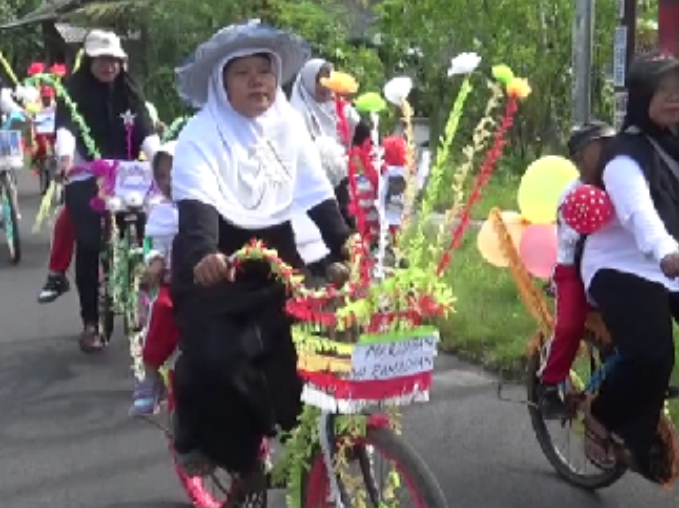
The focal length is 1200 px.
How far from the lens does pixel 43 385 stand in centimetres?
683

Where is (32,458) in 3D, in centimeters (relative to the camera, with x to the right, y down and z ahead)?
(-140, 94, 564)

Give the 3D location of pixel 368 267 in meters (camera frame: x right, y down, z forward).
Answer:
(0.09, 0.04, 3.51)

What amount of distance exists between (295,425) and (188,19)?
643 inches

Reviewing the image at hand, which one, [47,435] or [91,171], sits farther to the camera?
[91,171]

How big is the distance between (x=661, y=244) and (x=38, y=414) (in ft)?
11.7

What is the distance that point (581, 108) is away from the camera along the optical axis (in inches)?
305

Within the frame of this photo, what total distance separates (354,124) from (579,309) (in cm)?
327

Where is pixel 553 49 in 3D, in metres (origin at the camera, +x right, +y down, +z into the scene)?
(2.62, -2.51, 14.51)

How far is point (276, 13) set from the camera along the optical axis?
61.1ft

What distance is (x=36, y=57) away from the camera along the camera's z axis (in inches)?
1286

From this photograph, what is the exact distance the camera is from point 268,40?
4.16 meters

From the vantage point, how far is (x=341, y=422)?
366cm

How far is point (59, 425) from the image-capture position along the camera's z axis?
20.1 ft

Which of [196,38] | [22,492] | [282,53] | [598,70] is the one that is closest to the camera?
[282,53]

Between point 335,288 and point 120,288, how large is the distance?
12.3 feet

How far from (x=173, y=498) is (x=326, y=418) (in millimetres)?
1602

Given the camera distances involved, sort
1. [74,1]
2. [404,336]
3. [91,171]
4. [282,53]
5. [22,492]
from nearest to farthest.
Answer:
[404,336] → [282,53] → [22,492] → [91,171] → [74,1]

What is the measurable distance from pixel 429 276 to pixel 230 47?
124 centimetres

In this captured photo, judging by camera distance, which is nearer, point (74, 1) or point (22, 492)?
point (22, 492)

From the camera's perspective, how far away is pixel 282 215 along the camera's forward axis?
4348mm

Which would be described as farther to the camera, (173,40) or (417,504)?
(173,40)

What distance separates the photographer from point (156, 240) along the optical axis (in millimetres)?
4483
